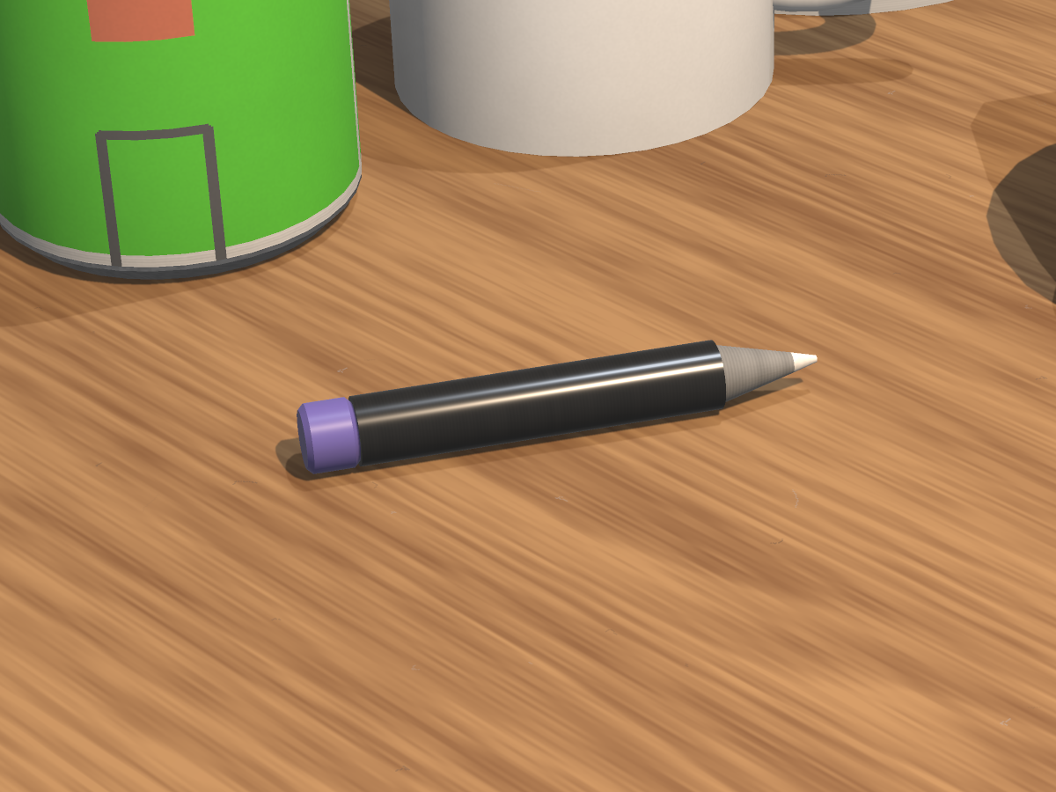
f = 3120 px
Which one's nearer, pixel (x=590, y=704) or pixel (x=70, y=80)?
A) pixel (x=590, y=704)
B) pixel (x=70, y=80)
A
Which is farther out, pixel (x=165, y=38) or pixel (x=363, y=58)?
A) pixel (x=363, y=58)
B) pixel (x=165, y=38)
A
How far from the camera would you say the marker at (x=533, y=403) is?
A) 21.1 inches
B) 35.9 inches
A
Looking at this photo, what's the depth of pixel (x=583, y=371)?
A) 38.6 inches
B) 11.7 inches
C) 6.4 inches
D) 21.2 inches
D
